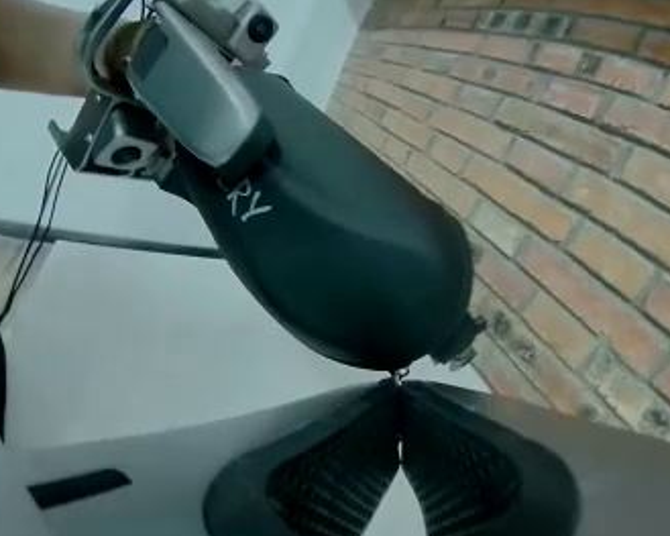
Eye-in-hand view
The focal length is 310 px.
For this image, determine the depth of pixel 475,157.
48.7 cm
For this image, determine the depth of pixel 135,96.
14.6 cm
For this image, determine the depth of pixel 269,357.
38.6 cm
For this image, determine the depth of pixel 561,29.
31.8 cm
